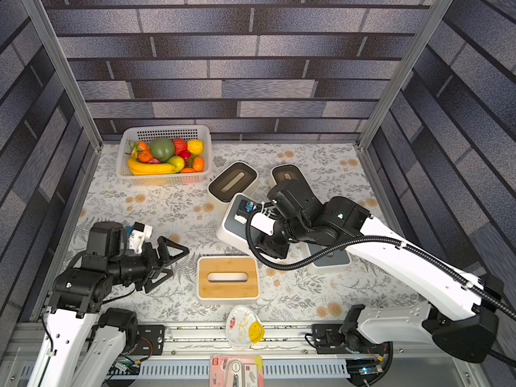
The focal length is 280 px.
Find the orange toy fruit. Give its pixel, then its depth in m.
(198, 163), 1.085 m
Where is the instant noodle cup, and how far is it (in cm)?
(244, 330), 69.1 cm
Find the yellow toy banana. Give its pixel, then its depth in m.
(136, 168), 1.020 m
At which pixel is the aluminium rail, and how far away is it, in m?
(280, 334), 0.781 m
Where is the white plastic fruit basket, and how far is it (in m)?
(149, 154), 1.100 m
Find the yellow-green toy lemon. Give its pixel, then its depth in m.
(177, 160), 1.061 m
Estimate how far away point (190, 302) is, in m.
0.820
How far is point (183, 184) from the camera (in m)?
1.085
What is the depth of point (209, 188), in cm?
99.7
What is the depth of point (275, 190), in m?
0.560
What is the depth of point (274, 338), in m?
0.773
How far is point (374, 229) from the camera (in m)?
0.466
